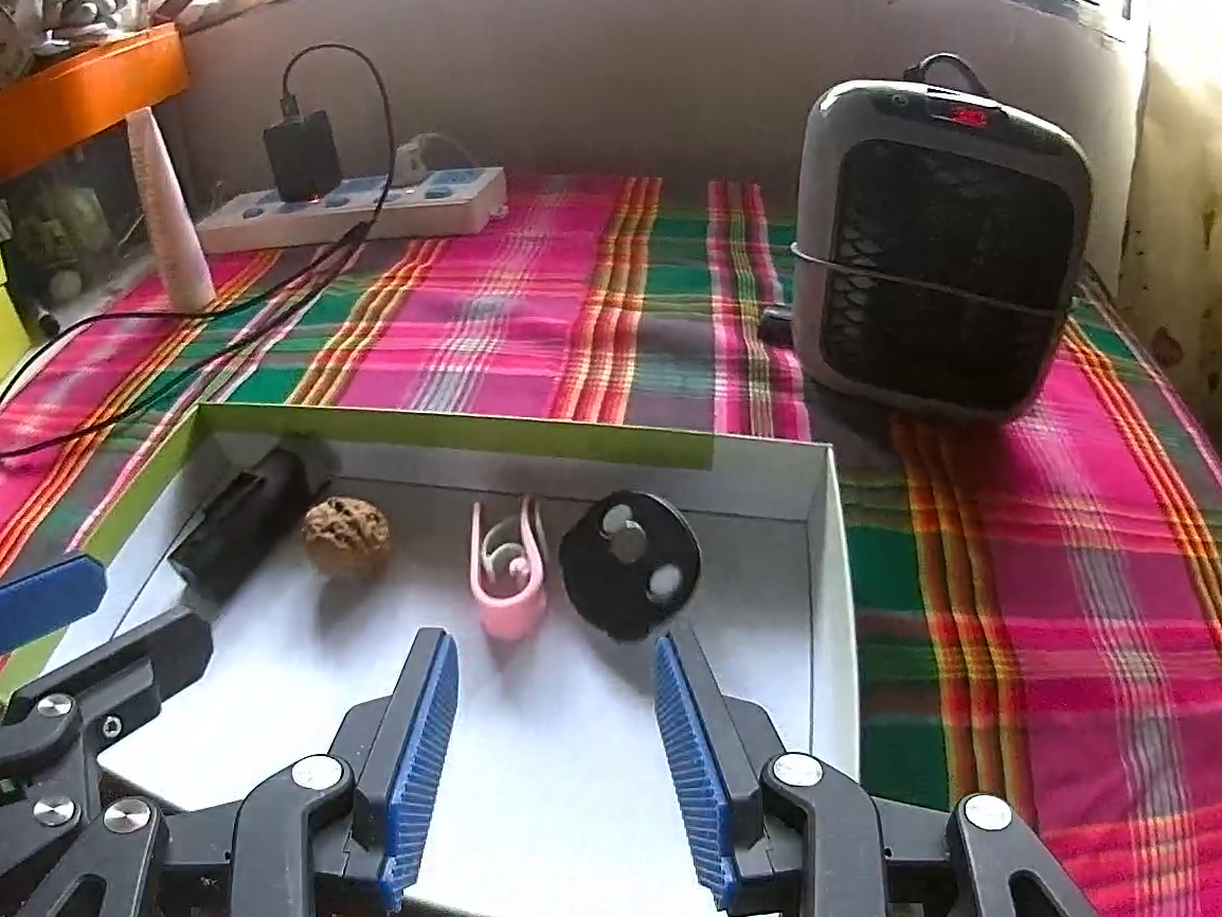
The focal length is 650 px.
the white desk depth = No white desk in view.
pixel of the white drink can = Can't see any white drink can.
black round disc (x, y) = [631, 565]
pink clip (x, y) = [507, 565]
walnut pixel = [344, 523]
pixel of the grey heater = [940, 250]
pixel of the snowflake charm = No snowflake charm visible.
